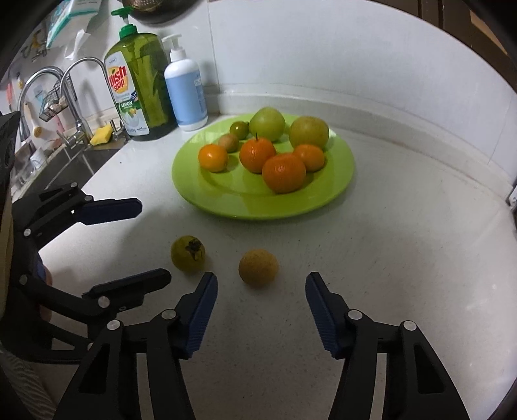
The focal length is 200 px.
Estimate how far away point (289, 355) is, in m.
0.12
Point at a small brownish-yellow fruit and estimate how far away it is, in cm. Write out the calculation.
Position in the image: (258, 267)
Opposite edges: (242, 257), (274, 279)
Size in pixels = √((274 − 242)² + (279 − 257)²) = 39 px
True size ≈ 2.8 cm
Depth = focal length × true size ÷ size in pixels = 200 × 2.8 ÷ 39 = 14.4 cm
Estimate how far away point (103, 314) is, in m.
0.07
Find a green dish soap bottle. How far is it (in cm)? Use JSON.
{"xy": [136, 84], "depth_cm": 22.2}
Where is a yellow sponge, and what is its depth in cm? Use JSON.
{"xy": [101, 135], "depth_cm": 39.6}
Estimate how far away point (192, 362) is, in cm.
11.2
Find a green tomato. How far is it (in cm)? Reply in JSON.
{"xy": [188, 254], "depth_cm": 14.2}
